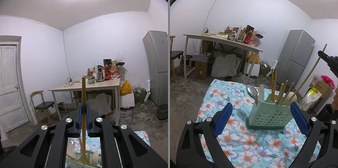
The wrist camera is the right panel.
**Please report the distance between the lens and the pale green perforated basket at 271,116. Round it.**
approx. 0.26 m

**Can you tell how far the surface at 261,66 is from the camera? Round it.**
approx. 2.07 m

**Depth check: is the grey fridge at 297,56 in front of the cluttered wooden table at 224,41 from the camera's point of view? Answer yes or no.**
no

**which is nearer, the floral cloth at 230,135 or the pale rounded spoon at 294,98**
the floral cloth

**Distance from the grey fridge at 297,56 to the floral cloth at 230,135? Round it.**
approx. 2.12 m

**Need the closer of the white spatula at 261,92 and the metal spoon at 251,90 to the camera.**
the white spatula

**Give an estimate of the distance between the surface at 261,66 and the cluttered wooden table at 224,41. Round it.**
approx. 1.37 m

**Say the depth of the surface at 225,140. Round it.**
approx. 0.19 m

